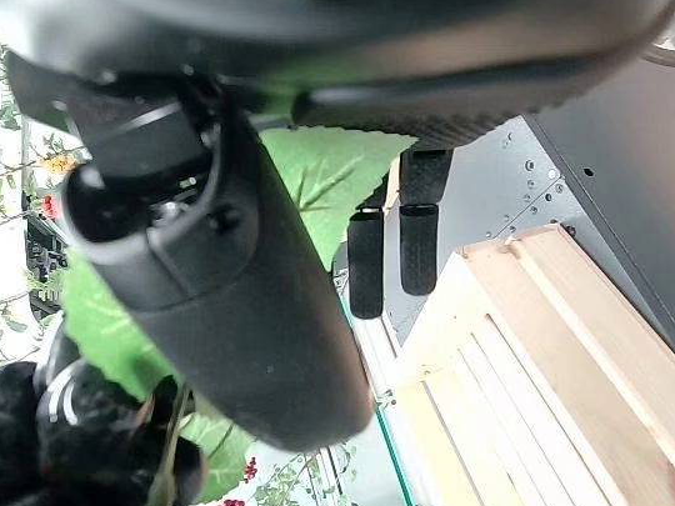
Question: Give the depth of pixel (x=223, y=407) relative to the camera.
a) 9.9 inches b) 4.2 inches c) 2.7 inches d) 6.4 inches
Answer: c

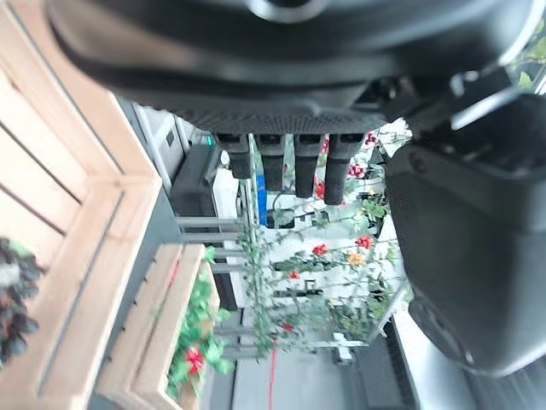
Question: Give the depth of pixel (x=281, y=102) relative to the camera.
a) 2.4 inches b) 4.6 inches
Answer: a

